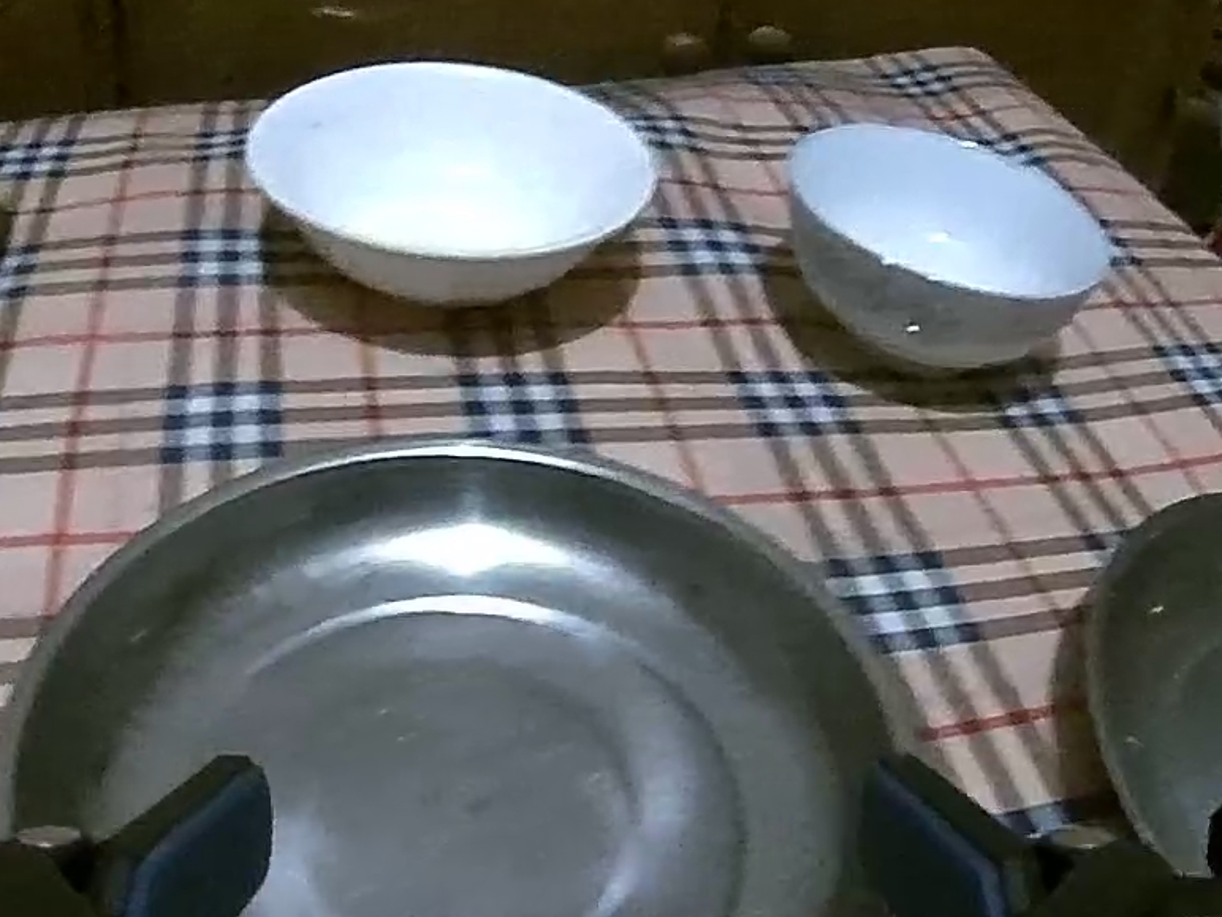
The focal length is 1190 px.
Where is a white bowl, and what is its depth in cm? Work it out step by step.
Location: (437, 179)
Opposite edges: (257, 182), (654, 182)
Size in the image = 654 − 257 = 397 px
Actual size ≈ 14.9 cm
Depth = focal length × actual size ÷ size in the image = 1190 × 14.9 ÷ 397 = 44.7 cm
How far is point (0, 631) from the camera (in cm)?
31.1
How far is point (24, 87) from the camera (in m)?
0.67
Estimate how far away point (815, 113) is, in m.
0.62
